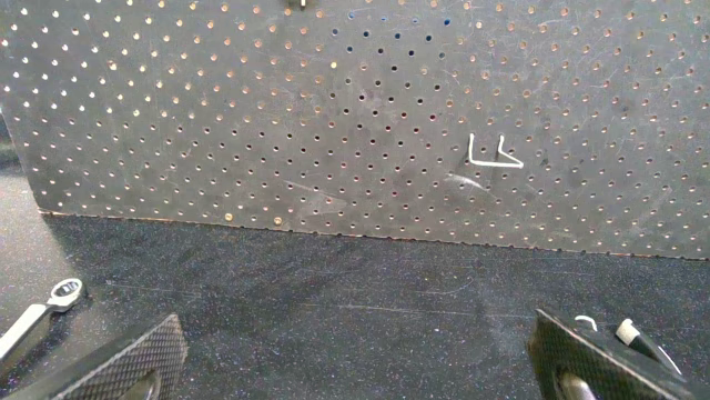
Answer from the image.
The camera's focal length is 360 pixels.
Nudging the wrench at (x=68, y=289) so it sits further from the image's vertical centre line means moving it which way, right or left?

Left

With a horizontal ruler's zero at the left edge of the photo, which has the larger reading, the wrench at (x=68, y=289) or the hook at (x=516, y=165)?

The hook

